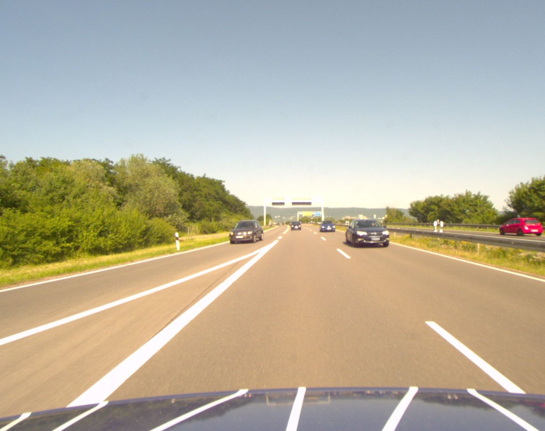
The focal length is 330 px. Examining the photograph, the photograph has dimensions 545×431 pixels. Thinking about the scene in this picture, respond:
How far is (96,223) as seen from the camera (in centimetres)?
2156

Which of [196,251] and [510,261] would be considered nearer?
[510,261]

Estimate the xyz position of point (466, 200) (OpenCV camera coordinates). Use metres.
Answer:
(30.49, -2.40, 48.80)

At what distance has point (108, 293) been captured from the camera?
8.73m

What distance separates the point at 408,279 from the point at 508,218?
37.5 meters

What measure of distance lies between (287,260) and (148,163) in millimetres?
45740

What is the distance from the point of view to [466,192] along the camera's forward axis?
4997 cm

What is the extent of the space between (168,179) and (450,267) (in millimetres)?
46553

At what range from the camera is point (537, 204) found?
3114 centimetres

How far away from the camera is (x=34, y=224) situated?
1664 centimetres

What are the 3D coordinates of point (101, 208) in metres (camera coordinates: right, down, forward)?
(-10.89, -0.40, 22.55)

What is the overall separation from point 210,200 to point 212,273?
57.8 meters

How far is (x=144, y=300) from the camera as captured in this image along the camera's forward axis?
7611mm

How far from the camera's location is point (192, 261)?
14721 mm

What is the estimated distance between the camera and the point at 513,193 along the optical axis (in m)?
35.0

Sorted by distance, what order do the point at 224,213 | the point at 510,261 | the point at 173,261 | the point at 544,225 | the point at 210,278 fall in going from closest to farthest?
the point at 210,278
the point at 510,261
the point at 173,261
the point at 544,225
the point at 224,213

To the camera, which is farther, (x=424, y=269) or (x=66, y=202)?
(x=66, y=202)

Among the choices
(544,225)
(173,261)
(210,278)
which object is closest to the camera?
(210,278)

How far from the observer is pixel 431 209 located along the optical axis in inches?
2294

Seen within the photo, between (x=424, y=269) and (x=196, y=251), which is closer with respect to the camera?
(x=424, y=269)

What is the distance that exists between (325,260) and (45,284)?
9.49 m

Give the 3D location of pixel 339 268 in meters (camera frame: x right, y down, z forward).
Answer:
(2.34, 1.81, 10.97)

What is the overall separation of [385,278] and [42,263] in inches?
650
